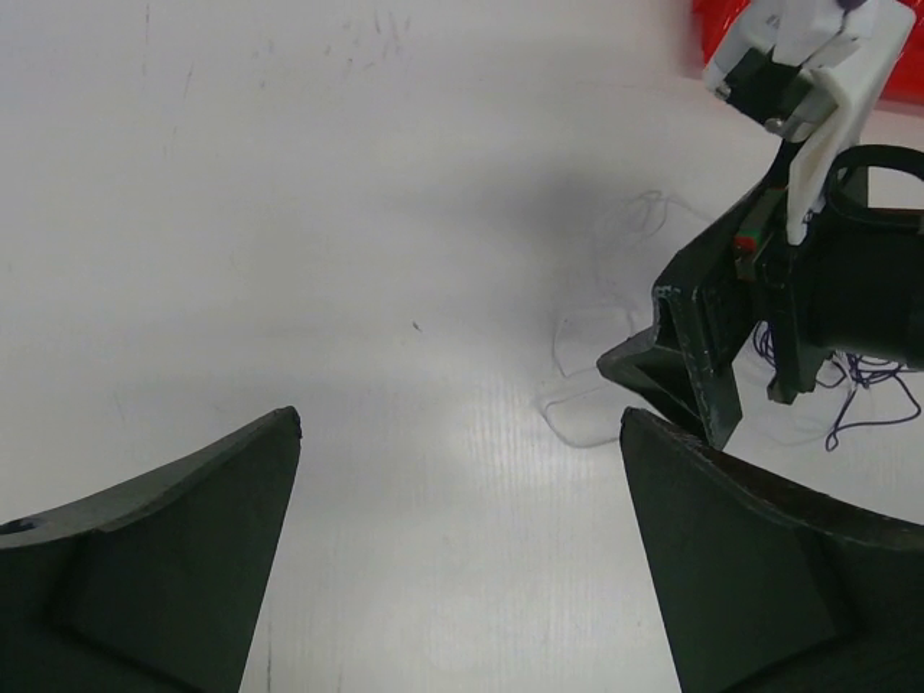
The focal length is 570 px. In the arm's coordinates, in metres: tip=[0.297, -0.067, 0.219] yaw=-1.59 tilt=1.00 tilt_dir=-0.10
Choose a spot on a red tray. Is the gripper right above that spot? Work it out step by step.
Red tray: pixel (900, 85)
Spot straight below the gripper: (423, 420)
Error right in the image: about 0.320 m
Error up in the image: about 0.226 m
Image right, in the arm's axes = (cos(yaw), sin(yaw)) = (cos(-1.59), sin(-1.59)) = (-0.019, -1.000)
Image up, in the arm's axes = (-sin(yaw), cos(yaw)) = (1.000, -0.019)
Move = error right * image right + error up * image up = 0.320 * (-0.019, -1.000) + 0.226 * (1.000, -0.019) = (0.220, -0.324) m
Target = tip + move = (0.297, -0.067) + (0.220, -0.324) = (0.517, -0.391) m
Distance to move = sqrt(0.220^2 + (-0.324)^2) = 0.392 m
Lined up (within 0.02 m)? 0.392 >= 0.02, so no
